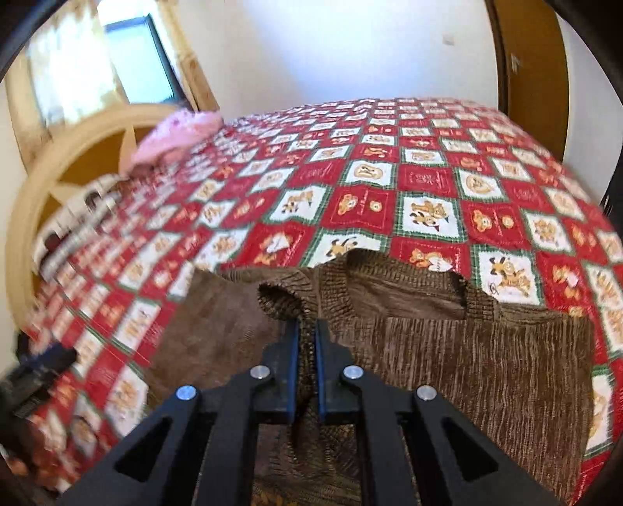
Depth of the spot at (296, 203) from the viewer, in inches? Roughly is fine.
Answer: That's 14 in.
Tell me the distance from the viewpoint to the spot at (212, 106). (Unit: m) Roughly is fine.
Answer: Roughly 1.52 m from the viewpoint.
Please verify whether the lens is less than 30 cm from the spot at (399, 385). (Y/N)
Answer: Y.
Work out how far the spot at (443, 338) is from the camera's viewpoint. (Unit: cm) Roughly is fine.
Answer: That's 16 cm.
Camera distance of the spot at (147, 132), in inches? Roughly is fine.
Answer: The spot at (147, 132) sits about 44 in away.
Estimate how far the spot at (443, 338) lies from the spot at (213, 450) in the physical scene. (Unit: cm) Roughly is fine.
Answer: Around 18 cm, point to point.
